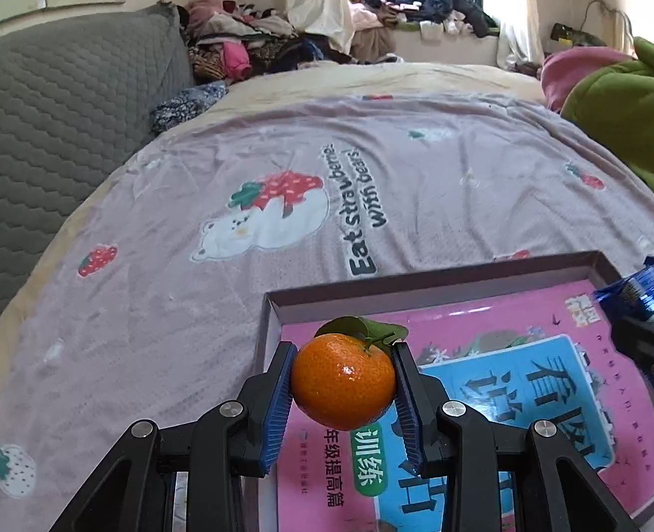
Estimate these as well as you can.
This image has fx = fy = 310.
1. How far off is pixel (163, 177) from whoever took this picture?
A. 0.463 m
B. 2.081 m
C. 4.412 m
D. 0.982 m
A
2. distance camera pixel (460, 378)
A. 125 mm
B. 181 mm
B
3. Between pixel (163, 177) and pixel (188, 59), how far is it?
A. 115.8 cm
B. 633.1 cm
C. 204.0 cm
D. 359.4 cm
A
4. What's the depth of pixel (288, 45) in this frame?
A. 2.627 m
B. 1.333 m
B
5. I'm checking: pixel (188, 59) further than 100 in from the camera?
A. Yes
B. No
B
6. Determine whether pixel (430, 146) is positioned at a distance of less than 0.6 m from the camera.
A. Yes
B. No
A
